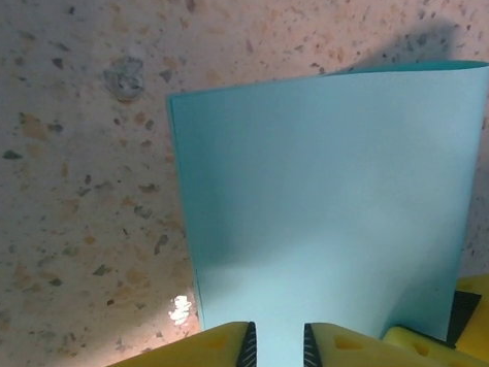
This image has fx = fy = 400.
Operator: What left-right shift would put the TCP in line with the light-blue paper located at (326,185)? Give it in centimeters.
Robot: right 1.2
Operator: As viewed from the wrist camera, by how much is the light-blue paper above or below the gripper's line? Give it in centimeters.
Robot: up 2.5
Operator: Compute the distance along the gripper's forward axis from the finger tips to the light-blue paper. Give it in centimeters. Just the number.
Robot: 3.3
